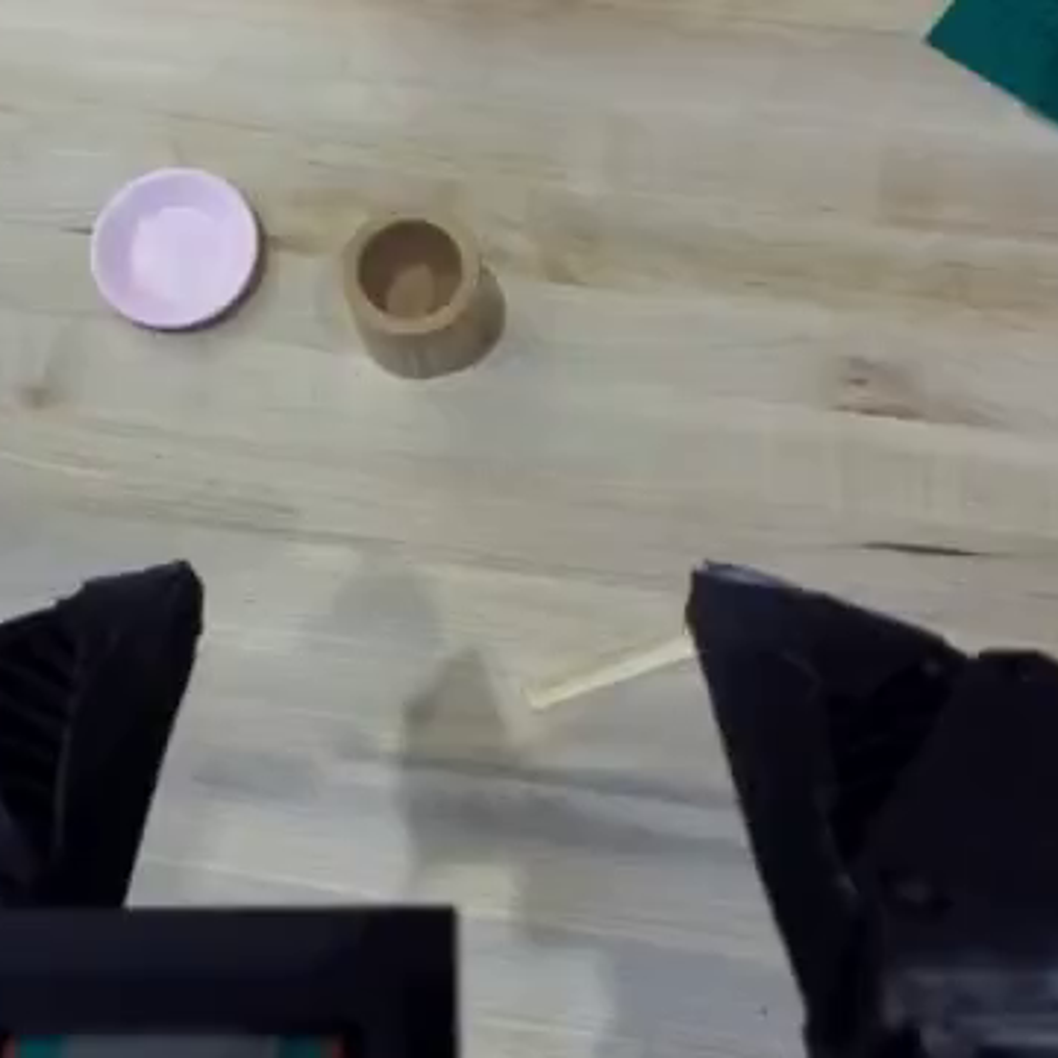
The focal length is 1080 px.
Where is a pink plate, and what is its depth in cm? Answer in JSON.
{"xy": [174, 230], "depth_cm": 50.9}
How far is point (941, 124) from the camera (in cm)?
50.2
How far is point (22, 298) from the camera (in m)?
0.513
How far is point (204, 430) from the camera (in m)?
0.495
